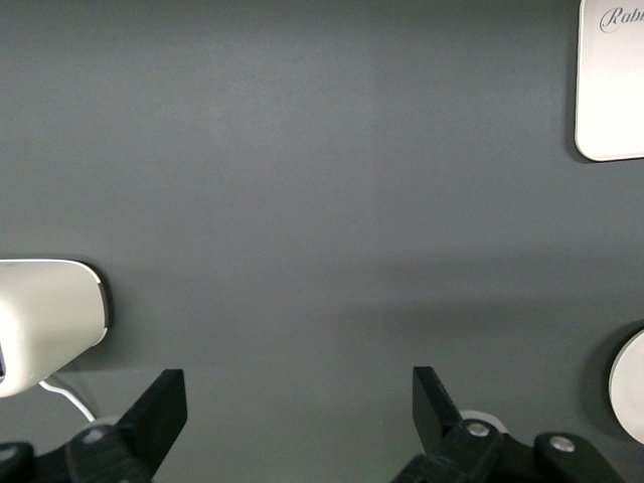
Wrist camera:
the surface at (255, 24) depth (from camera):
50.1 centimetres
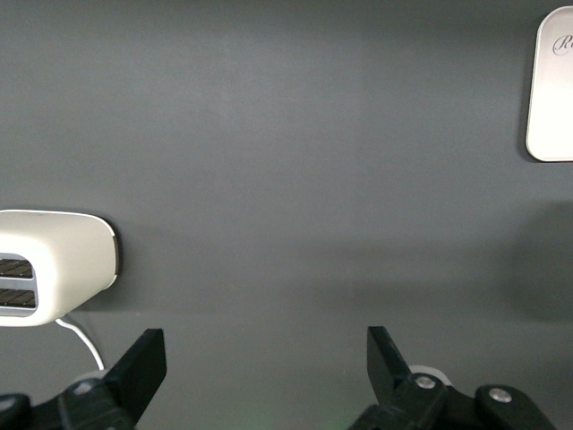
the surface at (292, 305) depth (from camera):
61.2 centimetres
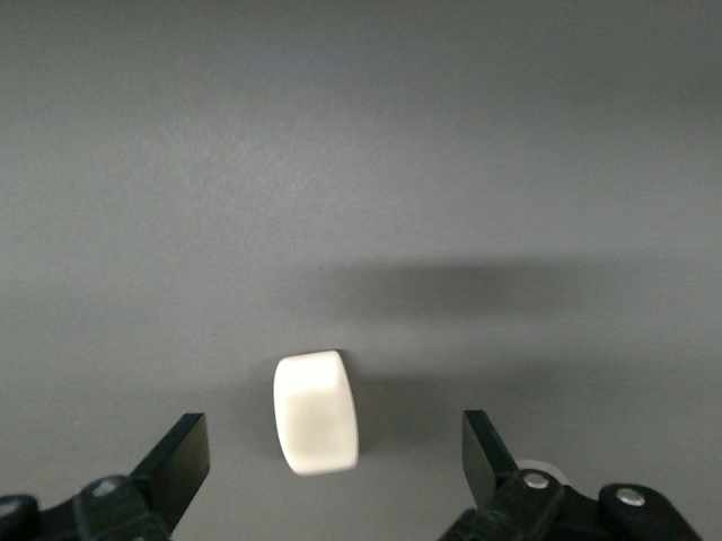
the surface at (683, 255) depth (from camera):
23.3 centimetres
